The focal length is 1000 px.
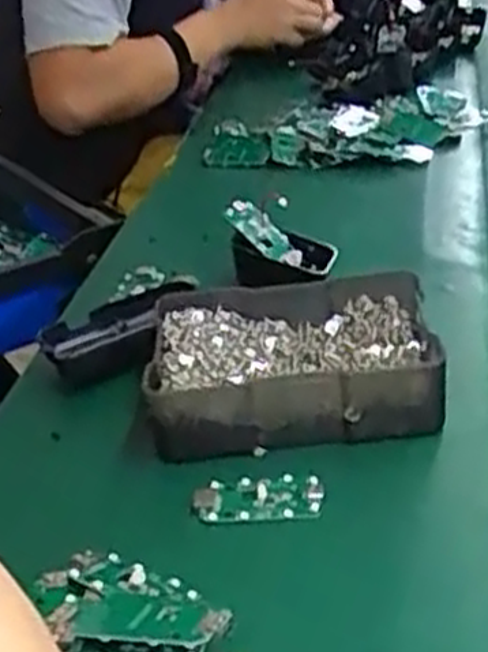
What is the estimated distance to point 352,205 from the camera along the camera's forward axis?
843 mm

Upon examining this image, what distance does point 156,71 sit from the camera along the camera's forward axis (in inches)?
41.13

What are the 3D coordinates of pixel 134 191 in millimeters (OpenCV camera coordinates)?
(-127, -156, 1187)

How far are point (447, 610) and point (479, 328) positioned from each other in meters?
0.252

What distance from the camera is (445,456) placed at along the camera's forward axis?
0.519m

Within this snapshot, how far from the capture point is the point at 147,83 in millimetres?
1057

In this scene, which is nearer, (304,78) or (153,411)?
(153,411)

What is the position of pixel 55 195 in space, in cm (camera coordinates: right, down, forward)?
(-17.7, -12.2, 95.8)

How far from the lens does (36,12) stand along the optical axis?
101.8 centimetres

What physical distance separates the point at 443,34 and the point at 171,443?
2.655 ft

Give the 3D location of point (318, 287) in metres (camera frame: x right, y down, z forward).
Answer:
(0.046, -0.024, 0.614)

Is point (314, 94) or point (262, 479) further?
point (314, 94)

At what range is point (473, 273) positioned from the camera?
0.698m

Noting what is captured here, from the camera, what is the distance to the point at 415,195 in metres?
0.828

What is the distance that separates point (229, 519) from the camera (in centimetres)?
49.6

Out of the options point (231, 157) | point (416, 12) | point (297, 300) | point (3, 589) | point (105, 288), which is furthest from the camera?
point (416, 12)

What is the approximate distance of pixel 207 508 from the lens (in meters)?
0.502

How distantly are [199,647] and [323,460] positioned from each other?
161 mm

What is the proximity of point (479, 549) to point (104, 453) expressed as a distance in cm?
21.5

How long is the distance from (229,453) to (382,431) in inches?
3.27

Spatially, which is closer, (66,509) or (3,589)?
(3,589)

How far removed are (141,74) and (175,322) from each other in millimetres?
523

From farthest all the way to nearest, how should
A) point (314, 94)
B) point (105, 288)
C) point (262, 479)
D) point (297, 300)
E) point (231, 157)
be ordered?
1. point (314, 94)
2. point (231, 157)
3. point (105, 288)
4. point (297, 300)
5. point (262, 479)
